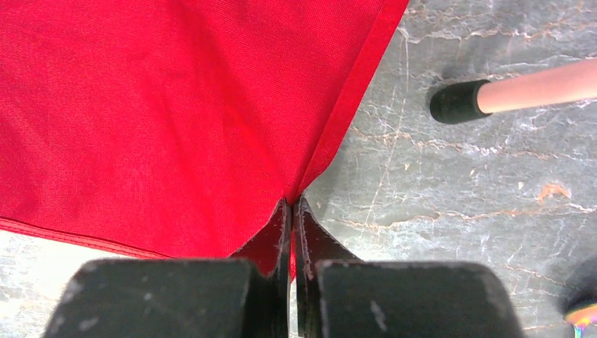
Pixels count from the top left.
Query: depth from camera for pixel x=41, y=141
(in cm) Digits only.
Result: 17.2
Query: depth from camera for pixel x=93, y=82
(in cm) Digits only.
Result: 15.7
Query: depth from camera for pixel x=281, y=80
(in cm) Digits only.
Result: 15.2
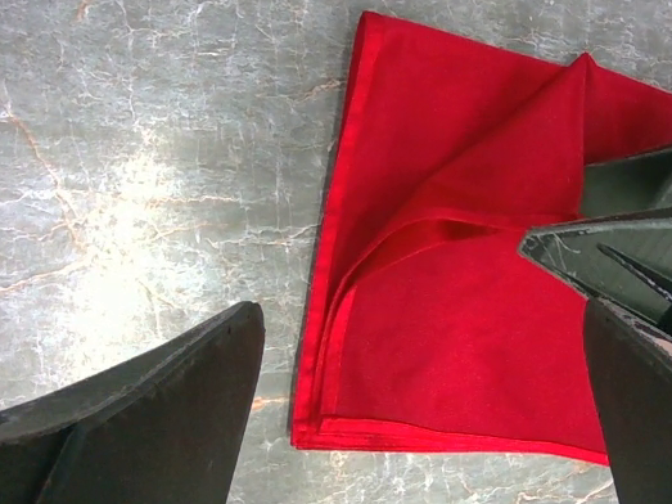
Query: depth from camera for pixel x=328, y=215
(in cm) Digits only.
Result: 28.7
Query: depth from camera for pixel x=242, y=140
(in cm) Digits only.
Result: 27.5
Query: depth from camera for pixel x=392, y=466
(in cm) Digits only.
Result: 32.6
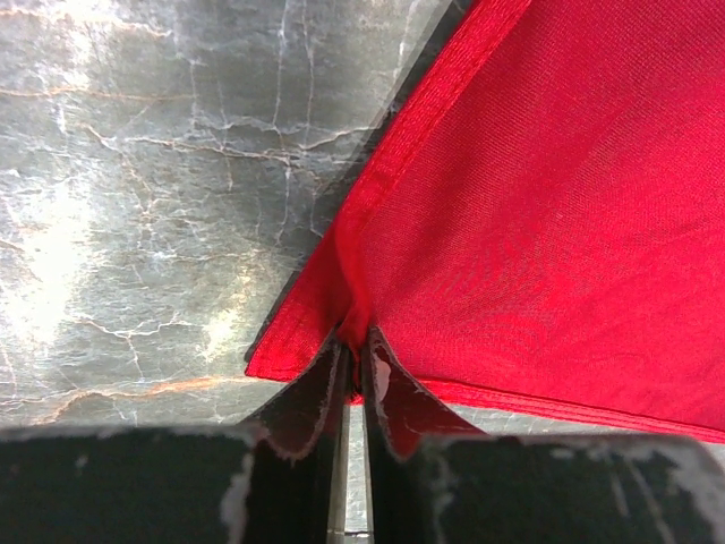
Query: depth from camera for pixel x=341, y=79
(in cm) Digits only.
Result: 9.1
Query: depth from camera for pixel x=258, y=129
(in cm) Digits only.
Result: 9.5
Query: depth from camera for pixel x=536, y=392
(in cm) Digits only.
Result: 20.3
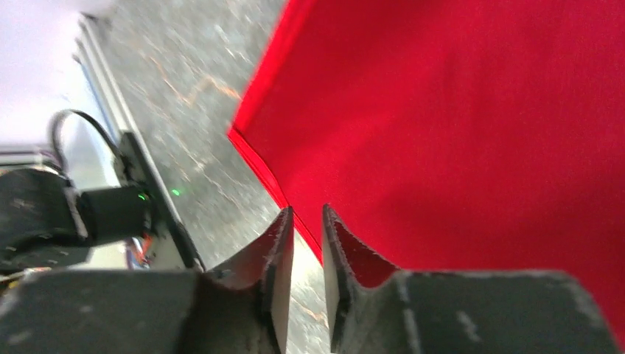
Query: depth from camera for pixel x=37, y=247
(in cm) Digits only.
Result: 26.6
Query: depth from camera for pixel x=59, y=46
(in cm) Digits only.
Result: 47.1
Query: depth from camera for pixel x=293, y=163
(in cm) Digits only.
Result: 22.4
